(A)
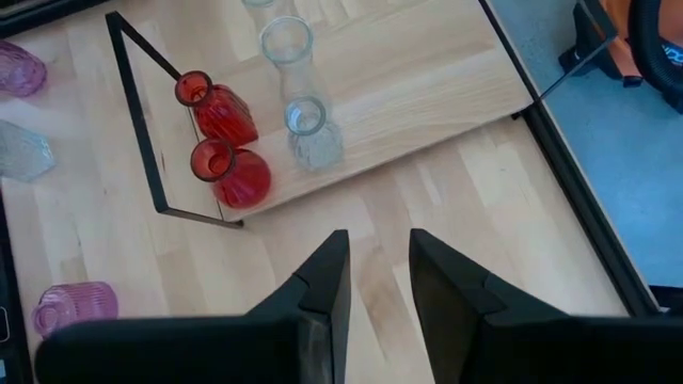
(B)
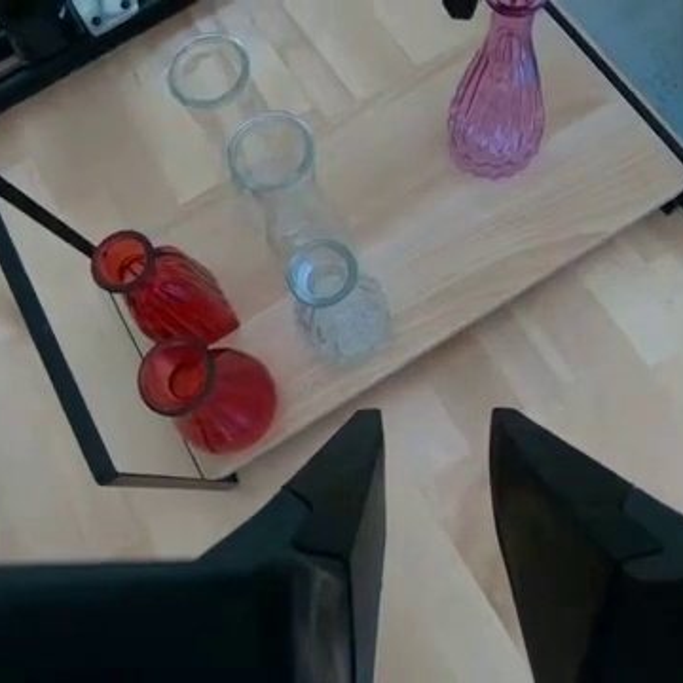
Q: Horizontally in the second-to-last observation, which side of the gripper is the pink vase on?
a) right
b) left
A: b) left
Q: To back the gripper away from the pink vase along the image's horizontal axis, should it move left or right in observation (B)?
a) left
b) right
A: a) left
